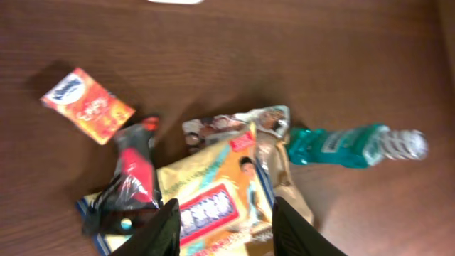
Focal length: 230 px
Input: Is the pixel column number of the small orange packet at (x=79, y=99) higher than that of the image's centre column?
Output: No.
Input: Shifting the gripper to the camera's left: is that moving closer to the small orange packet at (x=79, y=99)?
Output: Yes.
